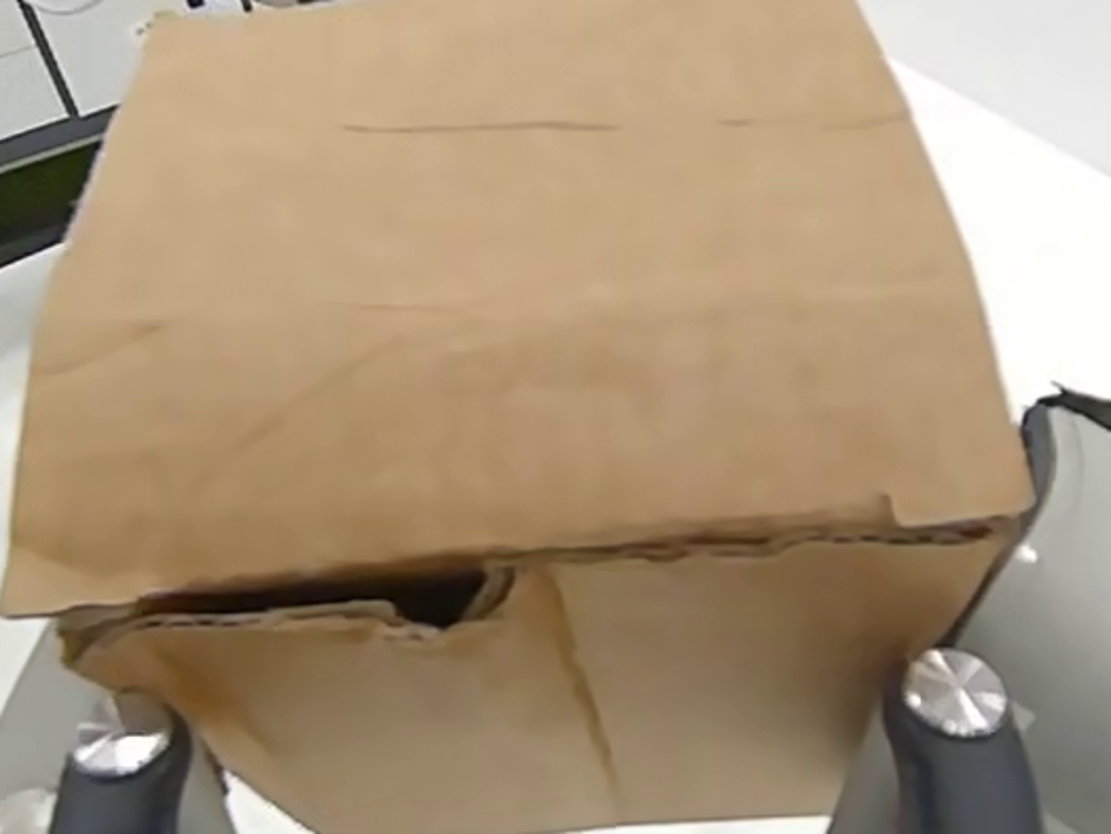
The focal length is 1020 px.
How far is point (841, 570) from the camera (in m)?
0.09
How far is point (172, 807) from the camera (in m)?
0.09
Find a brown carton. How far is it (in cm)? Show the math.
Pixel: (517, 422)
Opposite edges: (18, 476), (992, 351)
Span in pixels = √((992 − 18)² + (476 − 351)²) = 982 px
Real span ≈ 8.2 cm
Distance from the camera = focal length × real span / span in pixels = 1020 × 8.2 / 982 = 8.5 cm
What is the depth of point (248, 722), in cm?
10.1
